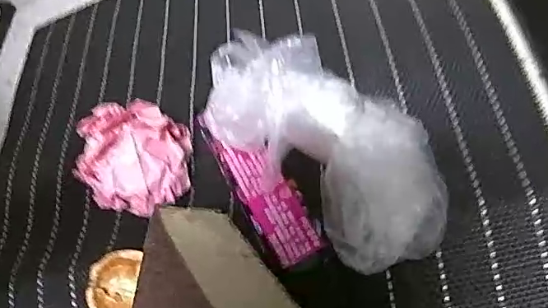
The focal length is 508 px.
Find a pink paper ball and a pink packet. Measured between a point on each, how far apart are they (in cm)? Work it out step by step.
Pink paper ball: at (135, 159), depth: about 20.4 cm
Pink packet: at (268, 203), depth: about 18.0 cm
Gap in the image plane: about 5.7 cm
Depth gap = 20.4 - 18.0 = 2.4 cm
Distance = sqrt(gap in the image plane^2 + depth gap^2) = sqrt(5.7^2 + 2.4^2) = 6.2 cm
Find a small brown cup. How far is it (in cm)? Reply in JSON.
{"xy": [116, 291], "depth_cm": 20.3}
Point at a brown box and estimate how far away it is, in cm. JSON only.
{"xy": [230, 286], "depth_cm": 13.0}
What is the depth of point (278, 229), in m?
0.176
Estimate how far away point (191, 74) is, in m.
0.265
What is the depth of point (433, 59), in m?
0.217
